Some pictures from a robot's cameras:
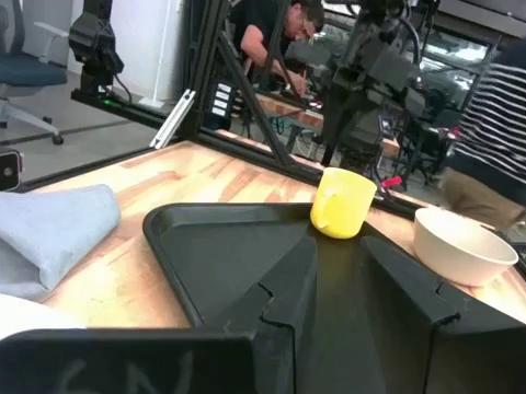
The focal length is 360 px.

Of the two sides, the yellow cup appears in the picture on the right.
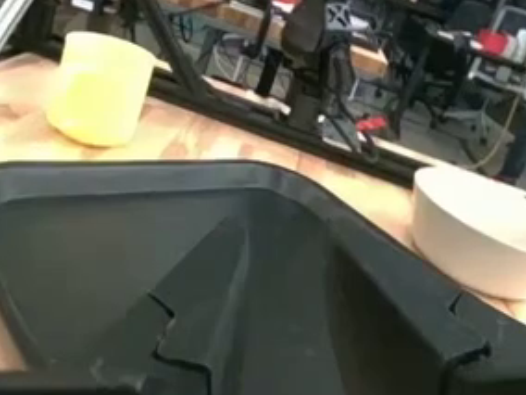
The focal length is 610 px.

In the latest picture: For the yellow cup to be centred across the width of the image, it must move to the right.
